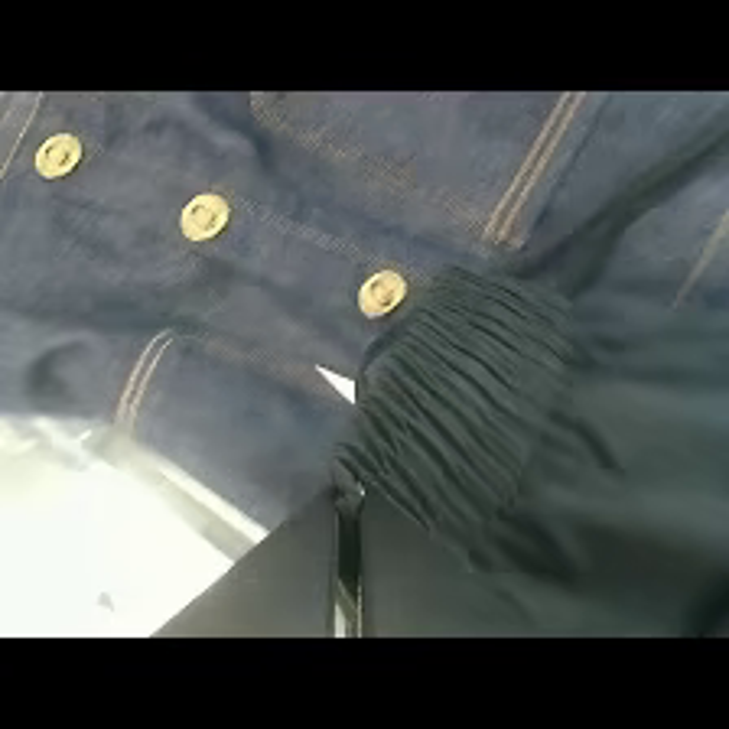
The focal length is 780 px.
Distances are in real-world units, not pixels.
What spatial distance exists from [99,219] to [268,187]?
0.290 feet

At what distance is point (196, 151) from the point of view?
1.287ft

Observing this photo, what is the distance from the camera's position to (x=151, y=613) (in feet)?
1.387

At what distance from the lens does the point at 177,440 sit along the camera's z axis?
362 mm

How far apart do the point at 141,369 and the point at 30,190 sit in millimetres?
117

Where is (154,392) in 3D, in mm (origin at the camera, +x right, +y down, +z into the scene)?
(-86, 7, 365)

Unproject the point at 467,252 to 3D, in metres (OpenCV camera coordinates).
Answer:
(0.060, -0.059, 0.367)

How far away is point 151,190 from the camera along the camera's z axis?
39.6cm

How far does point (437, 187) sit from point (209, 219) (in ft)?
0.373

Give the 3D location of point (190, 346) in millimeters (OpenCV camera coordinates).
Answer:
(-72, -15, 379)

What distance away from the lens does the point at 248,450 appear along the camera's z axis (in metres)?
0.364

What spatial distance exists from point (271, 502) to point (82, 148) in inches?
8.22

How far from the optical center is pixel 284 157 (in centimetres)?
38.4

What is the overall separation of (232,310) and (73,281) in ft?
0.263

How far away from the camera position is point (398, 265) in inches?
14.65

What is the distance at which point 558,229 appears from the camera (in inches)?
14.03

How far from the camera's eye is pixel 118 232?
39.5cm
